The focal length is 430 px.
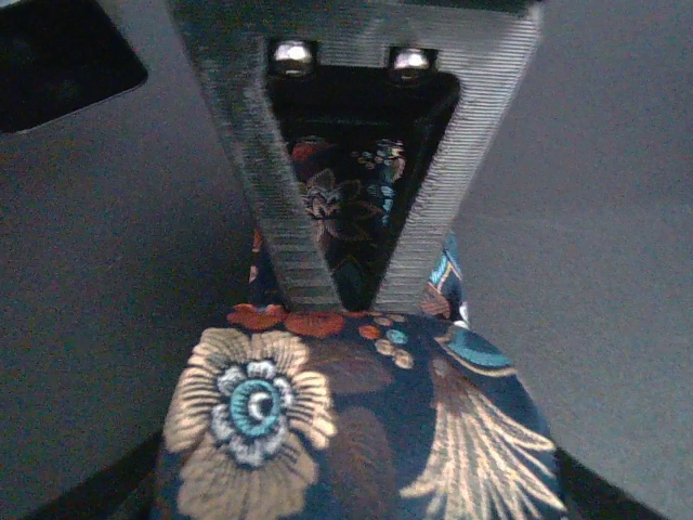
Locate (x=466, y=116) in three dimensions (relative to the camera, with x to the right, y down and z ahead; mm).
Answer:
(22, -27, 77)

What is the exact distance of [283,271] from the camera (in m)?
0.08

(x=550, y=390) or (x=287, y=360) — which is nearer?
(x=287, y=360)

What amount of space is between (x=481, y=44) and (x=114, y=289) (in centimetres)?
11.2

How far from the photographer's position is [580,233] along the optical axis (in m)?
0.14

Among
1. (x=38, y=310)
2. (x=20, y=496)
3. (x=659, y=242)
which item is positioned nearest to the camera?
(x=20, y=496)

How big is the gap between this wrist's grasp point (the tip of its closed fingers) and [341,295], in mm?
26

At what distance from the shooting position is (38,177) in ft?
0.49

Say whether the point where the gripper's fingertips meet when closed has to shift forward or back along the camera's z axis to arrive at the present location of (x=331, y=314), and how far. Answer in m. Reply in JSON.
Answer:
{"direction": "back", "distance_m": 0.018}

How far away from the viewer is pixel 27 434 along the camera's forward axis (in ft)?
0.32

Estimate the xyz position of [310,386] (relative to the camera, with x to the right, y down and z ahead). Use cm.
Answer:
(-0.5, 1.8, 6.1)

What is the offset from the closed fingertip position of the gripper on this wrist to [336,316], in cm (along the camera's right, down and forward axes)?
(-0.3, -2.4, -2.0)

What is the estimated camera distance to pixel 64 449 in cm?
9.5

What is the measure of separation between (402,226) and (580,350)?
0.07m

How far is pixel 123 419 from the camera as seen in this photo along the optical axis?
100mm

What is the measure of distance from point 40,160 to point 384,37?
0.481 feet

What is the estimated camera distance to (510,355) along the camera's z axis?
0.11 meters

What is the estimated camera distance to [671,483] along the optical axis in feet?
0.31

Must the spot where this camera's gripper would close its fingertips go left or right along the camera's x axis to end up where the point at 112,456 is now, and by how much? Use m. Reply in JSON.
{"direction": "left", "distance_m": 0.054}

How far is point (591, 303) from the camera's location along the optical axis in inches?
4.83

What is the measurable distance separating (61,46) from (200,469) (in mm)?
103

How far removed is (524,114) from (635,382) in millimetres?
122

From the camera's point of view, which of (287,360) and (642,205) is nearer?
(287,360)

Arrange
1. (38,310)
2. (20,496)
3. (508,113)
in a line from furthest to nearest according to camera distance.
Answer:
(508,113) → (38,310) → (20,496)

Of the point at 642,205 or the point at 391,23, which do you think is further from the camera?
the point at 642,205

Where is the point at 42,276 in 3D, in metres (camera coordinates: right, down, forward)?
(-0.090, 0.004, 0.124)

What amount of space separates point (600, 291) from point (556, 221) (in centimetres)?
2.9
